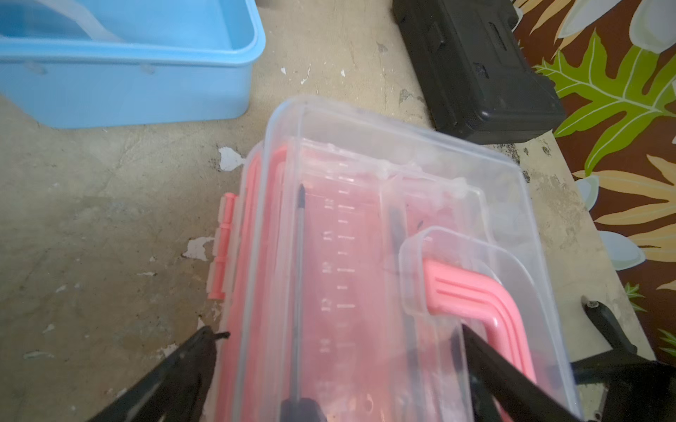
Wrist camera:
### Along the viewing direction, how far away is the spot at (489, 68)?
28.3 cm

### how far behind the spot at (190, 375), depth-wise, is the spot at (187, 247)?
9.1 cm

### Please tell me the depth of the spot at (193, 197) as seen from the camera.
18.1 cm

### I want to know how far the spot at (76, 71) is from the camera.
12.7 cm

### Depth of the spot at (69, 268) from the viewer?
14.5 cm

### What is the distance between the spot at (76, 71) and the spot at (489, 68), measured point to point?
37.0 cm

